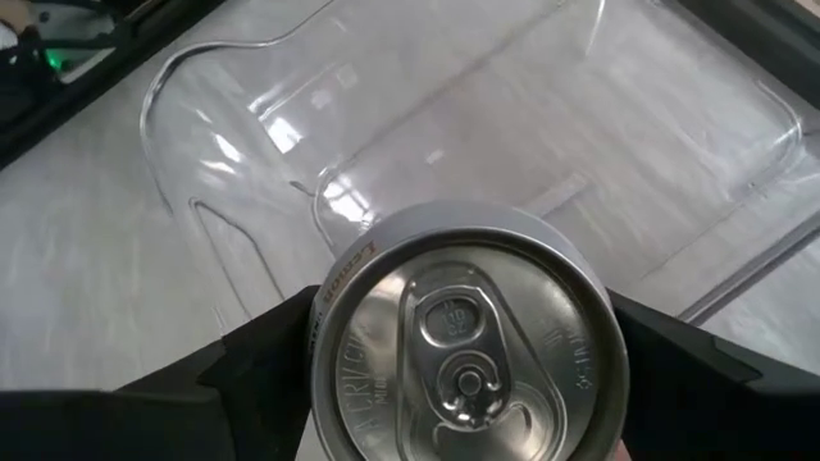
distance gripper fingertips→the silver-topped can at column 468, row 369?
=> About 3.8 cm from the silver-topped can at column 468, row 369.
